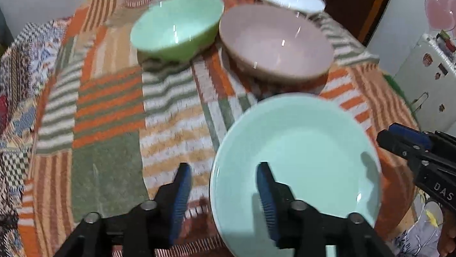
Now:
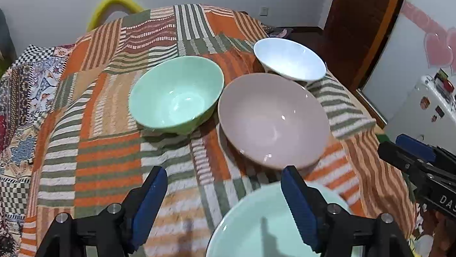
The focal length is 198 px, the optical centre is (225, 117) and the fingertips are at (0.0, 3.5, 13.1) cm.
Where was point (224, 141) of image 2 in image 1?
[227, 62]
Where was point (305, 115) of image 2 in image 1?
[307, 40]
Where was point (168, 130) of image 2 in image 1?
[170, 55]
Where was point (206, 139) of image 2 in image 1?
[209, 63]
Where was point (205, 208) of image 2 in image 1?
[210, 125]
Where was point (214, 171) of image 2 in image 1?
[217, 89]
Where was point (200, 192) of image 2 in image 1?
[204, 109]
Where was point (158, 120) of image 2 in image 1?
[159, 45]
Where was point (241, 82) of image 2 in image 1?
[240, 9]
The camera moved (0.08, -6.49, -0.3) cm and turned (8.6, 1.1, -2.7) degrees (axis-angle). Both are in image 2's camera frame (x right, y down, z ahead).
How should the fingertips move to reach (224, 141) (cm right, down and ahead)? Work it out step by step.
In image 1: (227, 62)
Lens distortion: small
Without the rotation = (227, 62) rotated by (-8.6, -1.1, 2.7) degrees = (225, 93)
Shift in y = 93 - 141 = -48 px
Pixels from centre = 93 - 117 = -24 px
Depth = (focal length × move down - pixels from centre × move ahead) / shift = (198 × (-6.49) - (-24) × (-0.3)) / (-48) = (-1285.02 - 7.2) / (-48) = -1292.22 / (-48) = 26.9 cm
Right of the camera = (x - centre x) × depth / focal length = (224 - 225) × 26.9 / 198 = -0.1 cm
Down from the camera = (y - centre y) × depth / focal length = (141 - 117) × 26.9 / 198 = 3.3 cm
From the fingertips = (right, down, depth) - fingertips = (-0.1, 3.3, 26.9) - (0.0, 3.5, 13.1) = (-0.1, -0.2, 13.8) cm
Would closing now pinch that exact spot? no
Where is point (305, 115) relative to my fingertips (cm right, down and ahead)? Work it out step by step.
In image 1: (307, 40)
Lens distortion: too large to triangulate
Depth ≈ 28.3 cm
Right of the camera ≈ 12.1 cm
Down from the camera ≈ -0.4 cm
From the fingertips = (right, down, depth) - fingertips = (12.1, -0.4, 28.3) - (0.0, 3.5, 13.1) = (12.1, -3.9, 15.2) cm
Would closing now pinch that exact spot? no
